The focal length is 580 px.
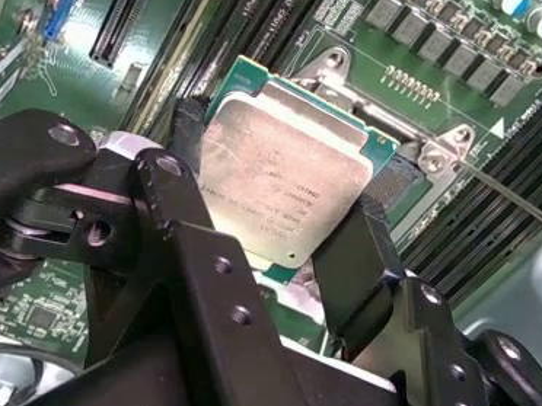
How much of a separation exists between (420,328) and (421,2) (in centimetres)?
11.5

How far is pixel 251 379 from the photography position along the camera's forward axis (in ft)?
0.234

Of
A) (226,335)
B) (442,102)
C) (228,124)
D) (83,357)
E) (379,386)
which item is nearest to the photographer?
(226,335)

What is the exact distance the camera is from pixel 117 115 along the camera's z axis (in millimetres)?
202

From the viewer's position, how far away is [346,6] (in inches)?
7.24

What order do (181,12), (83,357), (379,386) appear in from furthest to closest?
(83,357), (181,12), (379,386)

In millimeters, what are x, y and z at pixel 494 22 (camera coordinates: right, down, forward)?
(71, -58, 189)

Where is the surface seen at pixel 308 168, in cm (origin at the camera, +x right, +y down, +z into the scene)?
(0.9, -0.9, 15.0)

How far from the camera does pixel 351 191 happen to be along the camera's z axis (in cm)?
15.4

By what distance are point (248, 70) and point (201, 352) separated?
0.296ft

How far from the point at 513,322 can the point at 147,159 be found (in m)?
0.183

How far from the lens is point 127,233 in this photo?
0.111 meters

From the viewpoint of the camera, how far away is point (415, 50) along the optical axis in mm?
190

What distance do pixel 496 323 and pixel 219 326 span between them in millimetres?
201

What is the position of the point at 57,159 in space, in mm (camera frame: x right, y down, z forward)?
(-37, -8, 98)

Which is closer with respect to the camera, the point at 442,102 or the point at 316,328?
the point at 442,102

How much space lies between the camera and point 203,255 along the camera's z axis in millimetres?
89

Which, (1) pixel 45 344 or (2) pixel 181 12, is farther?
(1) pixel 45 344

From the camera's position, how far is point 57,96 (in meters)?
0.197

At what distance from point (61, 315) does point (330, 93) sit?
0.157 m

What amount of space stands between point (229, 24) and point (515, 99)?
0.335 ft

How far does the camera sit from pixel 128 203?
0.110 meters
